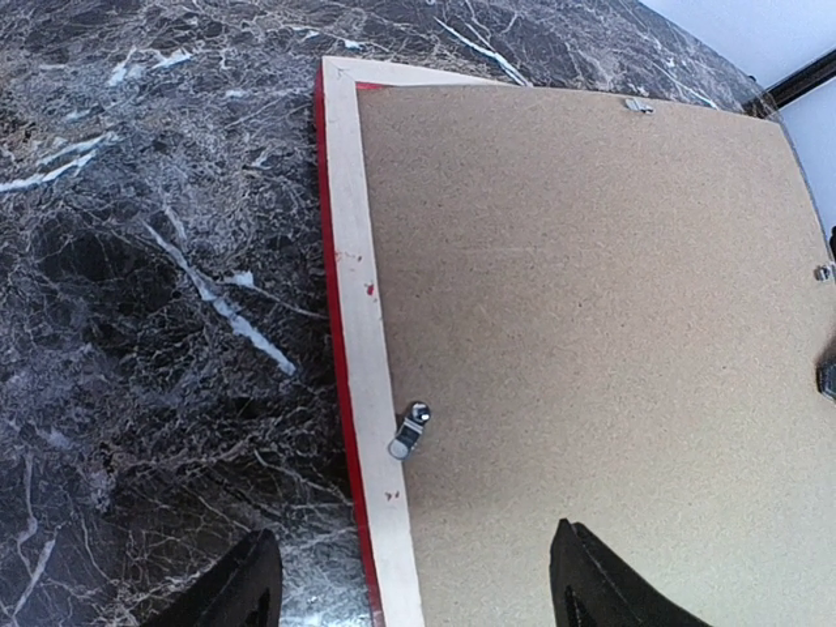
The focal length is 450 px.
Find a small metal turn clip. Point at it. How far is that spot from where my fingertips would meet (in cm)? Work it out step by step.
Where the fingertips would meet: pixel (417, 552), depth ≈ 9.2 cm
Small metal turn clip: pixel (416, 417), depth ≈ 16.0 cm
Ahead = object depth - fingertip depth = 16.0 - 9.2 = 6.8 cm
Right of the fingertips ≈ 0.1 cm
Down from the fingertips ≈ -1.7 cm
Total distance = sqrt(ahead^2 + right^2 + down^2) = sqrt(6.8^2 + 0.1^2 + (-1.7)^2) = 7.0 cm
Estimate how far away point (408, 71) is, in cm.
19.9
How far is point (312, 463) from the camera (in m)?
0.162
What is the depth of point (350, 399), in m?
0.152
